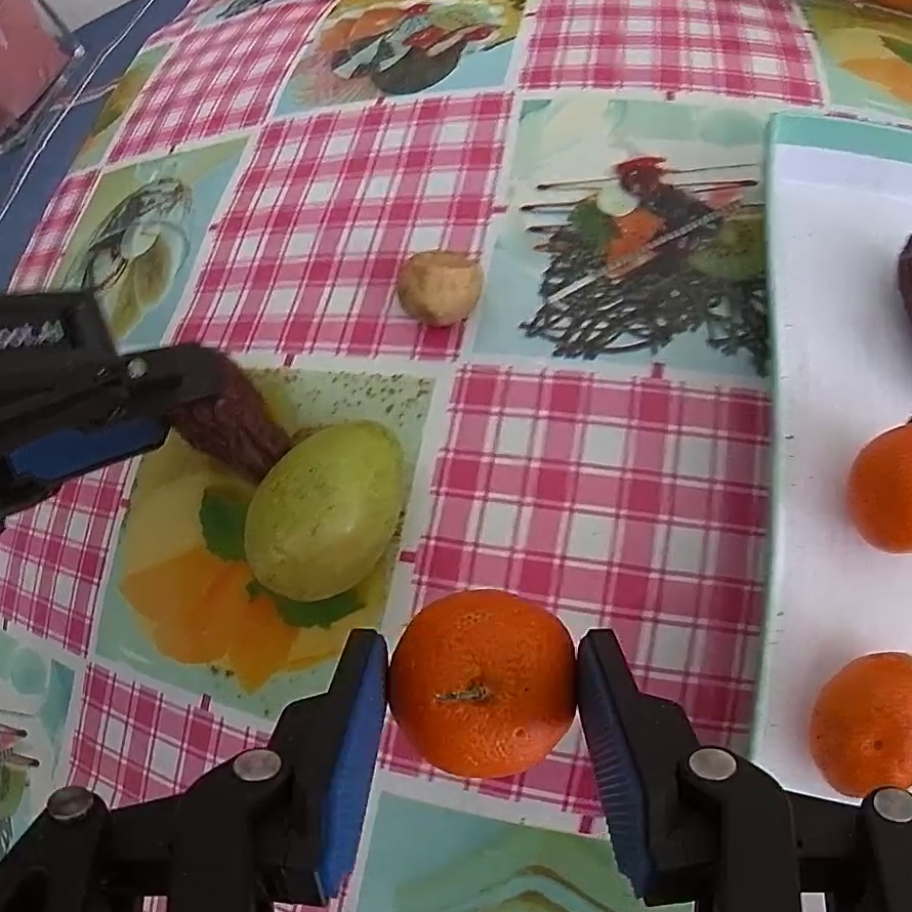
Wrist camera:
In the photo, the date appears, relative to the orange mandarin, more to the left.
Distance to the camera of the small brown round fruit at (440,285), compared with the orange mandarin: farther.
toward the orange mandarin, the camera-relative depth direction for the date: closer
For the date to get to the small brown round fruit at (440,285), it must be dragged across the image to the right.
